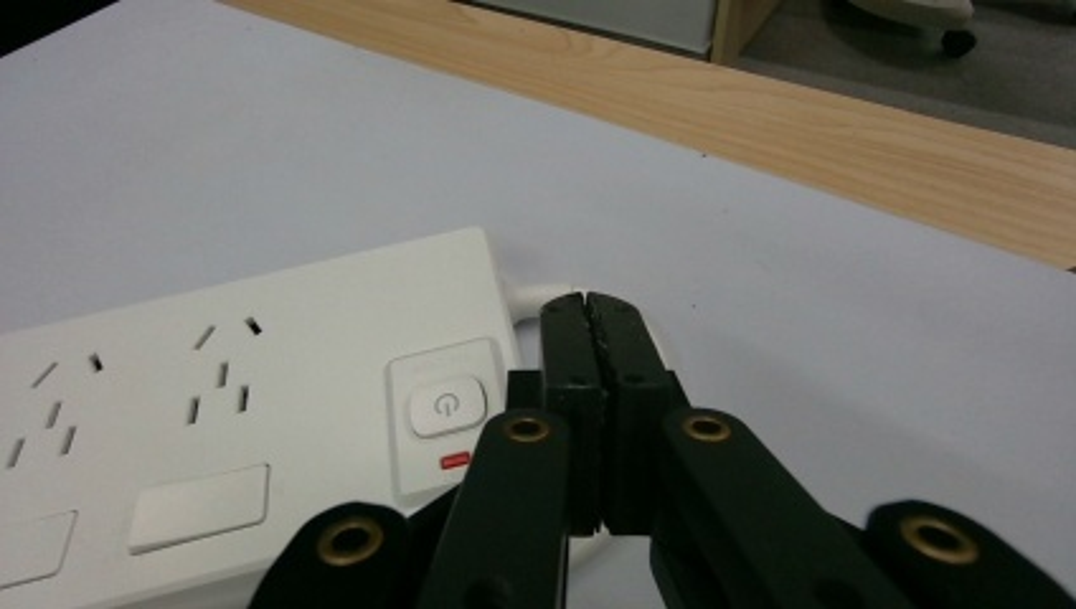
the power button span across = 1.8 cm
